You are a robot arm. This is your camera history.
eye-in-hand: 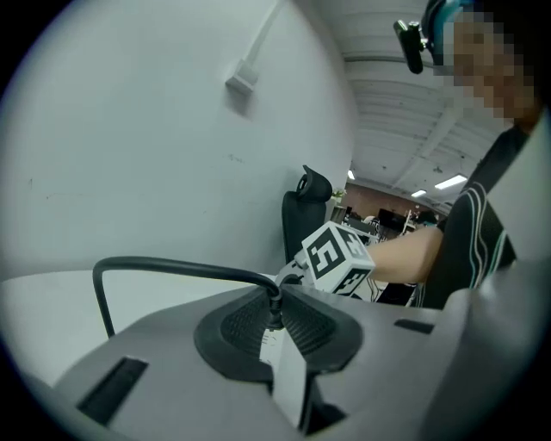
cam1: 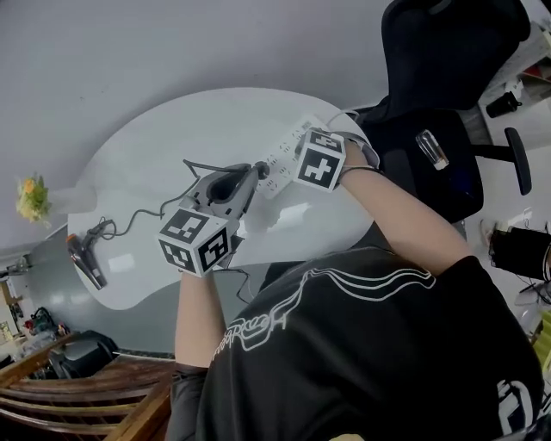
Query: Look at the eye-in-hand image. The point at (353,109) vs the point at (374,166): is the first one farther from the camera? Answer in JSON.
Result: {"estimate": false}
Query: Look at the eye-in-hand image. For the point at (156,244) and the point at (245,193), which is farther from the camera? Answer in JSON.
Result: {"estimate": "point at (245,193)"}
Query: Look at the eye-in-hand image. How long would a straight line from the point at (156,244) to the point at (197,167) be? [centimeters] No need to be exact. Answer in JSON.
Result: {"estimate_cm": 25}
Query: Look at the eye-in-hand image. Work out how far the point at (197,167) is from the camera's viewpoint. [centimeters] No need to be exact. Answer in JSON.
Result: {"estimate_cm": 32}
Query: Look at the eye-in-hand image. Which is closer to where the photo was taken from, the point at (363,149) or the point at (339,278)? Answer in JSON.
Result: {"estimate": "point at (339,278)"}
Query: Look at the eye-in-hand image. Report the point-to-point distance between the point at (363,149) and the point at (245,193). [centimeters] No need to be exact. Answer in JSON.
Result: {"estimate_cm": 339}
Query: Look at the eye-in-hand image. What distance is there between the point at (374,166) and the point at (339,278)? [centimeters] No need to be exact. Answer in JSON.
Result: {"estimate_cm": 440}
